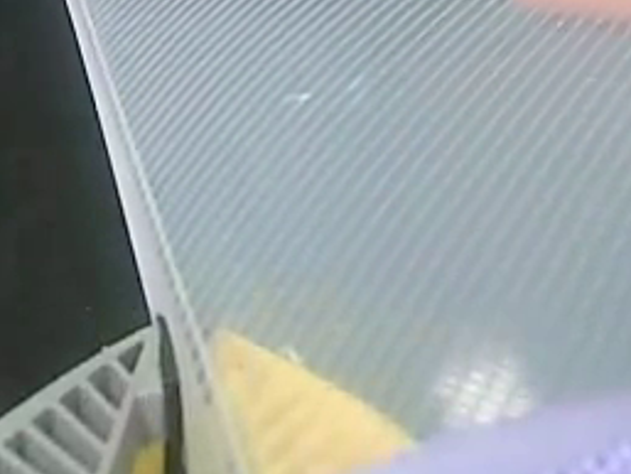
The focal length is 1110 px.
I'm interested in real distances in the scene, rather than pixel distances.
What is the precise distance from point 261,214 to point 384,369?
39mm

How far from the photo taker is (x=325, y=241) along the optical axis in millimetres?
203

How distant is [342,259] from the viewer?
0.201m

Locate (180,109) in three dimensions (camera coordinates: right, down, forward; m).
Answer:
(-0.027, -0.026, 0.223)

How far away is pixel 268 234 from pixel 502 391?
50 millimetres

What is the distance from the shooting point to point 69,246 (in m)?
0.255

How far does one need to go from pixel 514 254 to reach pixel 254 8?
81mm

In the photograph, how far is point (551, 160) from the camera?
0.714 feet

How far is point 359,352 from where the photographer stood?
0.617 ft

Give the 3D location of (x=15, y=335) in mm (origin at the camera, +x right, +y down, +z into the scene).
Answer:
(-68, 22, 255)

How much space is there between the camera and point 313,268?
199 mm

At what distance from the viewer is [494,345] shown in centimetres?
19.2

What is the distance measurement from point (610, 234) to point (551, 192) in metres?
0.014

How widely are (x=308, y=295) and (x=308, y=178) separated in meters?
0.028

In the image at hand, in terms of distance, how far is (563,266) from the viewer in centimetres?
20.3

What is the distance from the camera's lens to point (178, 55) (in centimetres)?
23.2

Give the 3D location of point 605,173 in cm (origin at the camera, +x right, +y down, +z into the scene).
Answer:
(5.6, -1.2, 21.7)
